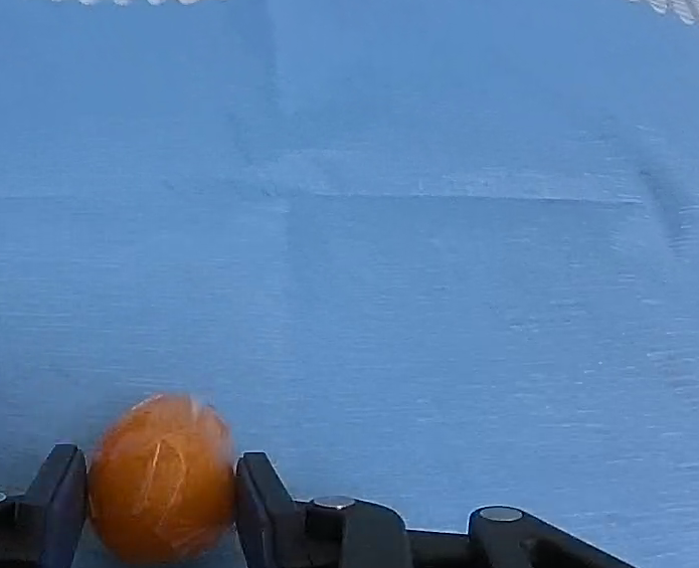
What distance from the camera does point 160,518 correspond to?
130 millimetres

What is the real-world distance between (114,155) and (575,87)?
0.595ft

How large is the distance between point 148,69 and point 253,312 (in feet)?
0.378

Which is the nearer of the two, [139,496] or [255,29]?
[139,496]

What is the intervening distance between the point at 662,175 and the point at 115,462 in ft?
0.726

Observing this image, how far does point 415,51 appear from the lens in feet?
0.945

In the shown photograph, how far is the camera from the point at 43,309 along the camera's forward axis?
0.206 metres

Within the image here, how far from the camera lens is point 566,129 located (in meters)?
0.272

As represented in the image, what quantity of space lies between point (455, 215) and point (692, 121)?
12.8 cm

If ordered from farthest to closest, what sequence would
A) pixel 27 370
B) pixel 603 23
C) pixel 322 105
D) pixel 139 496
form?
pixel 603 23, pixel 322 105, pixel 27 370, pixel 139 496

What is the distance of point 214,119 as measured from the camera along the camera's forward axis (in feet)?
0.840

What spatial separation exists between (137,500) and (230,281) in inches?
3.82

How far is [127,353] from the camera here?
201mm

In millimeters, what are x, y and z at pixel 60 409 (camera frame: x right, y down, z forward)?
(-77, 34, 189)

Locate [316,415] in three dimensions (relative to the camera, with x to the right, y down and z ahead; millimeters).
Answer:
(-8, 35, 198)

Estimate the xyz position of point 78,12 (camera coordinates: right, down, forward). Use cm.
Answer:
(-11.0, -11.6, 28.7)

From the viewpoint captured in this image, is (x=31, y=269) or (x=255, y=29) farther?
(x=255, y=29)

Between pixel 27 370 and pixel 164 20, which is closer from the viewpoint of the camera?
pixel 27 370

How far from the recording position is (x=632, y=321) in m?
0.226

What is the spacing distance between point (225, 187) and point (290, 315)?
52mm

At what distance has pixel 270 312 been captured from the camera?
21.5 cm

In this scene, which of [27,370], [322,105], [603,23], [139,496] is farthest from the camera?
[603,23]

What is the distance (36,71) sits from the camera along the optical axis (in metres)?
0.265
